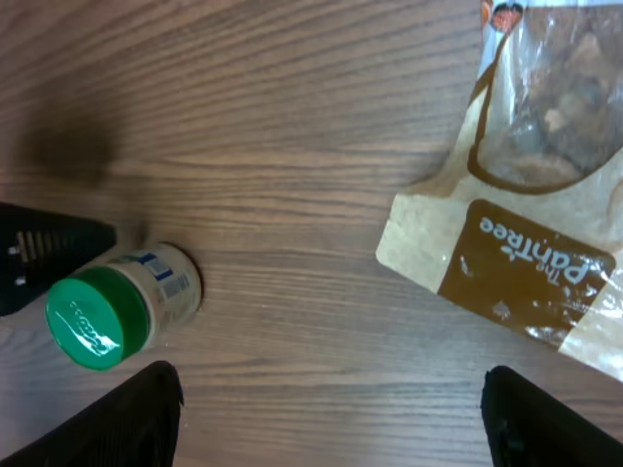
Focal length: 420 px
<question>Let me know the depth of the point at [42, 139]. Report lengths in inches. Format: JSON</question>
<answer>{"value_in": 14.6}</answer>
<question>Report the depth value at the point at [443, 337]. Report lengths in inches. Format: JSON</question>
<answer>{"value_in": 11.0}</answer>
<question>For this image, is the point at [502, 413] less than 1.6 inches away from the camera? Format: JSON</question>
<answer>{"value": false}</answer>
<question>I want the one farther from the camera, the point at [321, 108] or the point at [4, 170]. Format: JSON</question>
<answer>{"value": "point at [4, 170]"}</answer>
